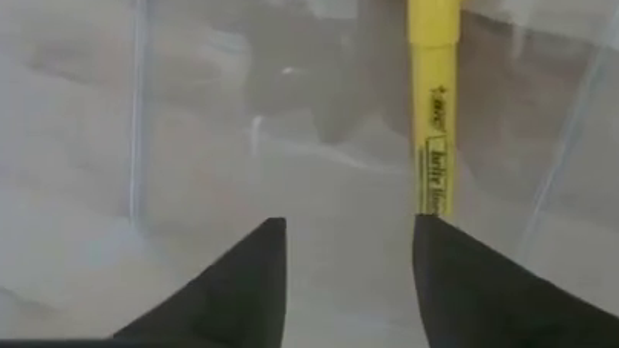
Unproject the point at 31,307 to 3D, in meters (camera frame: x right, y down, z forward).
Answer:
(-0.111, 0.053, 0.198)

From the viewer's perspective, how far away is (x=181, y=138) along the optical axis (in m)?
0.151

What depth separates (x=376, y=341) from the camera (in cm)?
17.0

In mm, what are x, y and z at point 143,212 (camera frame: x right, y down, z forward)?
(-56, 13, 167)

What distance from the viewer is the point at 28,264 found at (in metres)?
0.188

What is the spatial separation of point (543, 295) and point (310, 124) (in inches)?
3.30

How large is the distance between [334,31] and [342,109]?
2.1 centimetres

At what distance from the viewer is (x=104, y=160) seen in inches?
6.36

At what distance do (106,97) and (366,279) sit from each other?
0.099m

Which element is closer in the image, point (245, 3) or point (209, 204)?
point (245, 3)

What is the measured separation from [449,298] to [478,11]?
0.072m

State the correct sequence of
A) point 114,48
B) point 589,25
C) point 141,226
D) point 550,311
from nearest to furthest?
1. point 550,311
2. point 589,25
3. point 114,48
4. point 141,226

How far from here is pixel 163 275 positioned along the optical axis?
0.177 m

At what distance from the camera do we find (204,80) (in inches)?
5.58

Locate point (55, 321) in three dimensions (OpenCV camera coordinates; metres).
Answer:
(-0.101, 0.058, 0.198)

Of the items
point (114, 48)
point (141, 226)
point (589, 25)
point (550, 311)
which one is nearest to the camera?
point (550, 311)

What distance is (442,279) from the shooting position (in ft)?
0.293

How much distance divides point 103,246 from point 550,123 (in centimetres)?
15.0

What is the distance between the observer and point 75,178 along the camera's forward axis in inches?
6.58

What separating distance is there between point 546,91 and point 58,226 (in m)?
0.163

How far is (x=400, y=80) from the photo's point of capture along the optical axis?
0.430 ft

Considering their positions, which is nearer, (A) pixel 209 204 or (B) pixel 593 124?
(B) pixel 593 124

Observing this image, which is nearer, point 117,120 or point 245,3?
point 245,3
